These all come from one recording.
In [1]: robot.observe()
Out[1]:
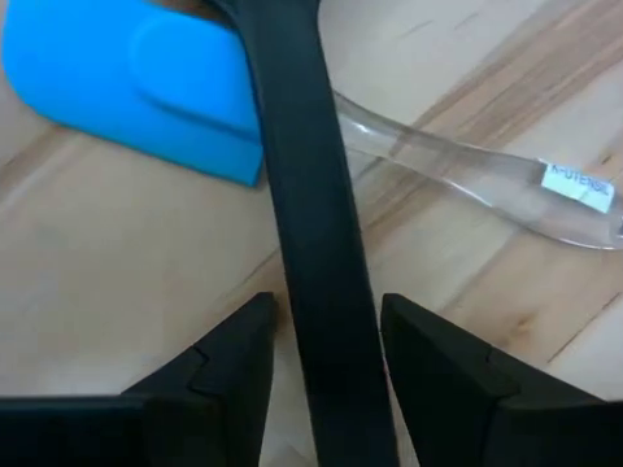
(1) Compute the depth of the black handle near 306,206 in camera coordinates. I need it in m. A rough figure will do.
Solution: Around 0.09 m
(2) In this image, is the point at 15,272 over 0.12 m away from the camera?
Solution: No
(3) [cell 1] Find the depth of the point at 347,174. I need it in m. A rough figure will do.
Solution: Around 0.09 m
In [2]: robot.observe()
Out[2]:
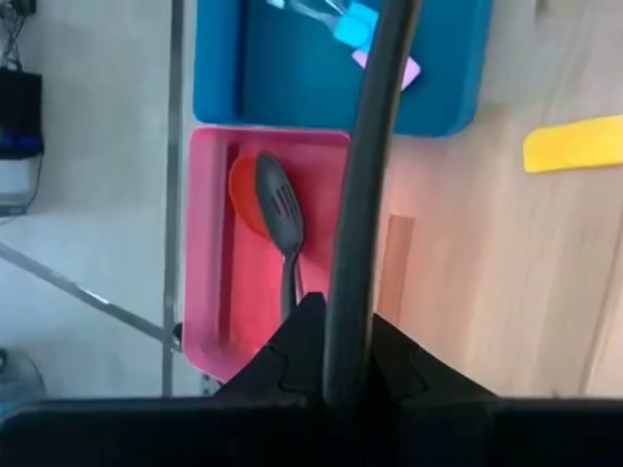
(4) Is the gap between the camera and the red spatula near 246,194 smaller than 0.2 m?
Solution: No
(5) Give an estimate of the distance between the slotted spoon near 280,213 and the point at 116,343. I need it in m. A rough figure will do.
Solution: Around 2.14 m
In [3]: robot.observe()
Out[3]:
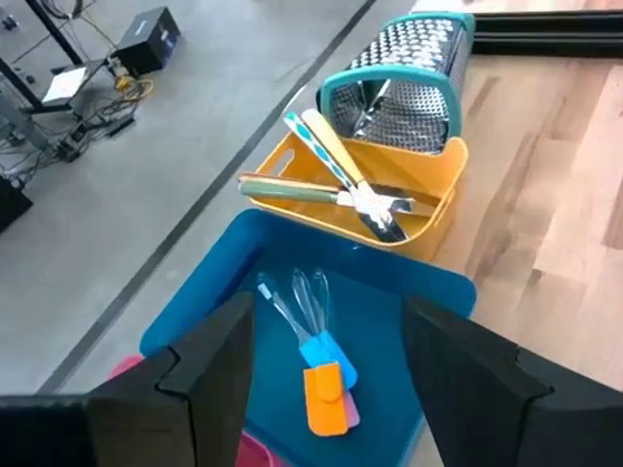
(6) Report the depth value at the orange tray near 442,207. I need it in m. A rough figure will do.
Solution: Around 0.39 m
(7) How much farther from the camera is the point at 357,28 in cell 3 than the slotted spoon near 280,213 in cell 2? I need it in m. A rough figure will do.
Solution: 2.15 m
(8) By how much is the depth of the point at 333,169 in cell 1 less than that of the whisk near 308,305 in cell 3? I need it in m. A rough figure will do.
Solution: 0.34 m
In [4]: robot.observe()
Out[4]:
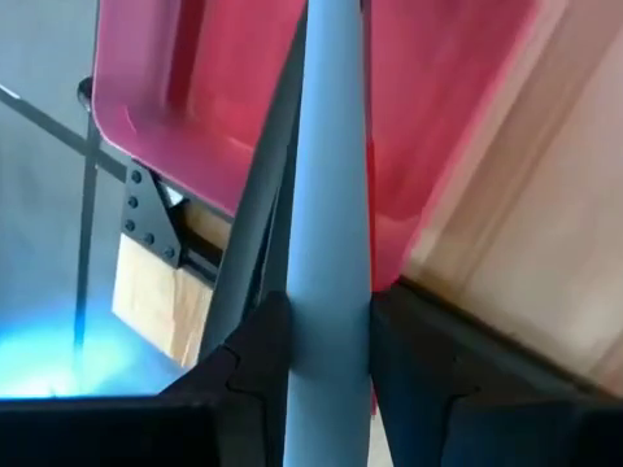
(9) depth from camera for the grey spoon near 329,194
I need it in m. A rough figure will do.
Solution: Around 0.11 m
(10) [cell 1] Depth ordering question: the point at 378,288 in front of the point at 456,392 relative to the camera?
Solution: No
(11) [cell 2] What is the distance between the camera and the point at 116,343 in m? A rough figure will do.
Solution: Around 2.18 m
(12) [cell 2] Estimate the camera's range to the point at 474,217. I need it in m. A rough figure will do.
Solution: Around 0.34 m
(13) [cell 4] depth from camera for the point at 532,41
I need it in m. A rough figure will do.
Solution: Around 0.18 m
